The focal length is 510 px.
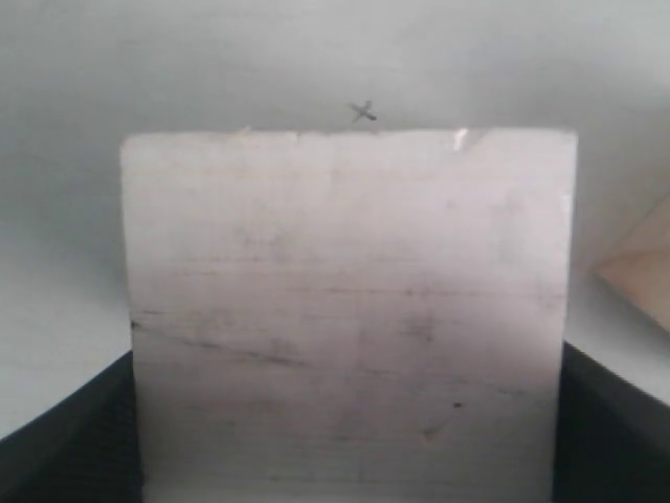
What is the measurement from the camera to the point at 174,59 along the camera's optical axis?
0.171 metres

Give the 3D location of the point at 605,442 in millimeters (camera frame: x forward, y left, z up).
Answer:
(93, -48, -38)

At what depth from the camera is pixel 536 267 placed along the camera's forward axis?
9.0 centimetres

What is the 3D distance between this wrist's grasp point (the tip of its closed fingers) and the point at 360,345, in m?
0.029

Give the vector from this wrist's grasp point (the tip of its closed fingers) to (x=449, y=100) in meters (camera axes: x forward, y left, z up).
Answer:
(0.040, -0.034, 0.074)

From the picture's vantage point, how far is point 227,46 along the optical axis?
168mm

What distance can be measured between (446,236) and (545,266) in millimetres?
18

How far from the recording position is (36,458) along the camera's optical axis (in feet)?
0.254

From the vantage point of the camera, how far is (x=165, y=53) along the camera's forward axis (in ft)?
0.562

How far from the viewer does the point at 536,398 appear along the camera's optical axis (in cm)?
9.4

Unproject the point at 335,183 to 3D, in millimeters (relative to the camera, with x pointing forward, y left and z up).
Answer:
(91, 0, 8)

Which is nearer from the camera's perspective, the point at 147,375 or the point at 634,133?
the point at 147,375

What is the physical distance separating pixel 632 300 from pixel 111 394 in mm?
150

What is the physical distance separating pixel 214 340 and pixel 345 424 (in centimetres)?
2.9

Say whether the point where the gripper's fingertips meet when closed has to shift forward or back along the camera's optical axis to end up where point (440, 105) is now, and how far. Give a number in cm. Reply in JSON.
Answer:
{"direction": "forward", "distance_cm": 4.1}

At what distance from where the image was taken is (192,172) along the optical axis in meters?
0.092

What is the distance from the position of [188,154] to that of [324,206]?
26mm

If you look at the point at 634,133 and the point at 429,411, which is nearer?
the point at 429,411

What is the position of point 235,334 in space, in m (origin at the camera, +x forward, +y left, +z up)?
(0.096, 0.018, -0.019)

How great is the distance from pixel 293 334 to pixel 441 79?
101 millimetres

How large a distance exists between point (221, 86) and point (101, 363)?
0.111m

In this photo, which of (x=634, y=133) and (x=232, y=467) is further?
(x=634, y=133)

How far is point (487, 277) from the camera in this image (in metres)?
0.091

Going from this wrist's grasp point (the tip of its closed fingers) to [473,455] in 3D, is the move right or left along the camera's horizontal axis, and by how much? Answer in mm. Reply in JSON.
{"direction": "right", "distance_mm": 24}

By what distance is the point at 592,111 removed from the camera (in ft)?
0.508
